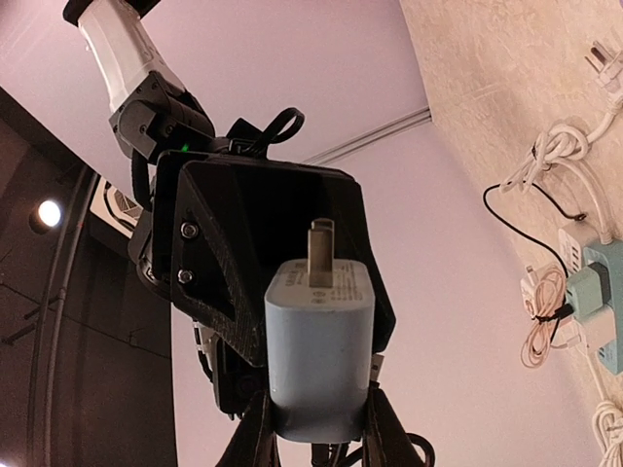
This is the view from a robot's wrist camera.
Along the camera's viewing axis, pixel (58, 153) is two hundred forty-two centimetres out.
The camera sees pixel (51, 94) at a depth of sixty-five centimetres.
Measured from the camera, the light blue charger @ (319, 341) is seven centimetres away.
The estimated depth of pixel (93, 244) from the camera is two hundred forty-nine centimetres.
Comparing pixel (585, 145) and pixel (82, 399), the smaller distance from the camera belongs to pixel (585, 145).
The z-distance from the camera to pixel (19, 151) is two hundred eighteen centimetres.
The z-distance from the camera to pixel (517, 326) is fifty-eight centimetres.
